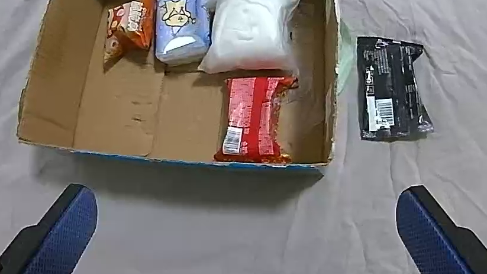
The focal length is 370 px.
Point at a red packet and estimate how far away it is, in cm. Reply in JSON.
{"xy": [252, 120], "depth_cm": 39.1}
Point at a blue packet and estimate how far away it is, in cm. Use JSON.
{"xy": [181, 29], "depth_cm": 45.5}
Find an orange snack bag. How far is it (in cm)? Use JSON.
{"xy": [130, 31], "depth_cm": 43.6}
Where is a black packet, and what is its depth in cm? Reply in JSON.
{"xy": [392, 86], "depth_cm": 40.6}
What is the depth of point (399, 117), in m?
0.397
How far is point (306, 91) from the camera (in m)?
0.428
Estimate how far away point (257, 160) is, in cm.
38.8
